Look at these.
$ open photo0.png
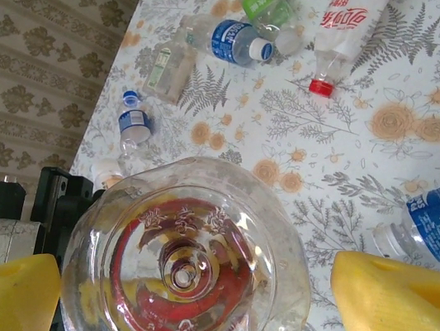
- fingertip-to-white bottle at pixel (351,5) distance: 41.2 centimetres
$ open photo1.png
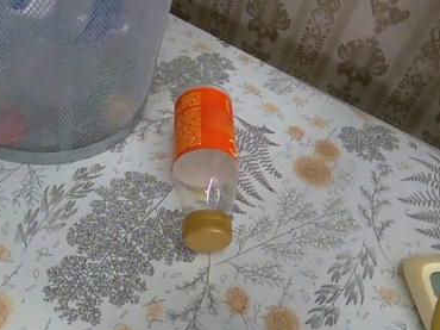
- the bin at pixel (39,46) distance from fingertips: 27.8 centimetres
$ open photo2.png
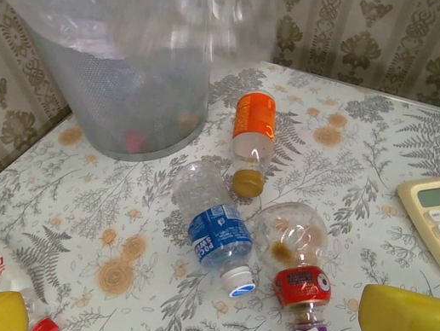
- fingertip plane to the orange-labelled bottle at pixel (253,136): 35.5 centimetres
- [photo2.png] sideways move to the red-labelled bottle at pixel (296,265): right by 11.5 centimetres
